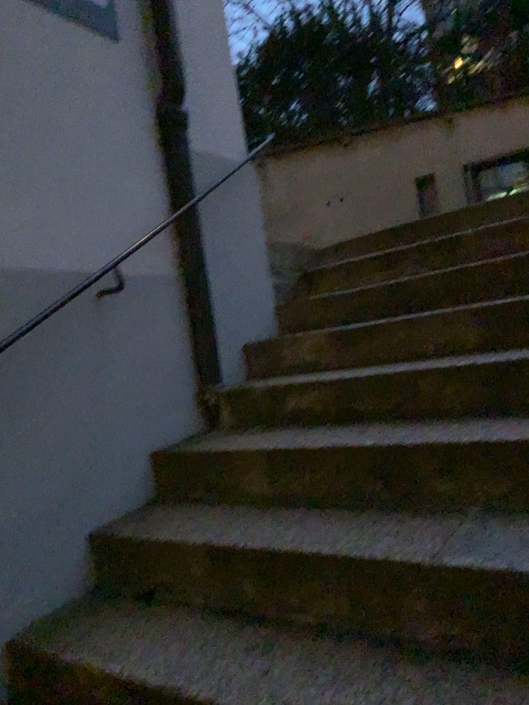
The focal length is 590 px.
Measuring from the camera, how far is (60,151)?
6.64 ft

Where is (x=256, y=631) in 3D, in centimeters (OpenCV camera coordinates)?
(-2, 70, 144)

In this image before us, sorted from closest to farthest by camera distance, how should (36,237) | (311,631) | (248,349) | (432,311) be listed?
(311,631) → (36,237) → (432,311) → (248,349)

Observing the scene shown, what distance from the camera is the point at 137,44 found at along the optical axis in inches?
96.7

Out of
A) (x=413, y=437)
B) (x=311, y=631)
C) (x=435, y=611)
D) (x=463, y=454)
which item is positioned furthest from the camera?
(x=413, y=437)

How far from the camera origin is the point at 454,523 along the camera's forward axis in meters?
1.44

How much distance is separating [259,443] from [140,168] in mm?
1199

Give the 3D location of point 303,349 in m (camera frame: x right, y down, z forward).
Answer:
(0.17, 0.02, 2.52)

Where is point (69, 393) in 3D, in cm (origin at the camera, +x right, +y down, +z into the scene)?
(-64, 16, 192)

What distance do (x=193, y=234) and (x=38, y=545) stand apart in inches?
54.0

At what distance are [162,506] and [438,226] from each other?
1930mm

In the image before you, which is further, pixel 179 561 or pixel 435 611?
pixel 179 561

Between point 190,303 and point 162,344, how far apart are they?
246mm

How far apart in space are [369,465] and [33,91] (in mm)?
1627

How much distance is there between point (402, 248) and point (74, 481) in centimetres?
194

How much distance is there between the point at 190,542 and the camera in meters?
1.62

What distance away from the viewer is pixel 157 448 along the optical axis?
2234 mm

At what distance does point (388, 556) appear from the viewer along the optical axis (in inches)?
51.7

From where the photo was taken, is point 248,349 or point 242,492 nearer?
point 242,492

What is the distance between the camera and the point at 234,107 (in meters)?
3.03

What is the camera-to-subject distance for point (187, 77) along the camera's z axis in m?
2.73

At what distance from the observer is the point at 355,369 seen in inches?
84.6
